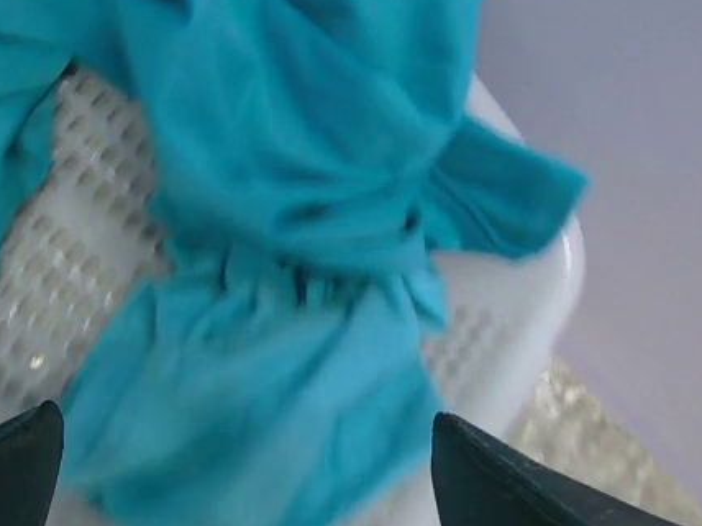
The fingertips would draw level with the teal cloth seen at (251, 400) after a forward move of 5.3 centimeters.
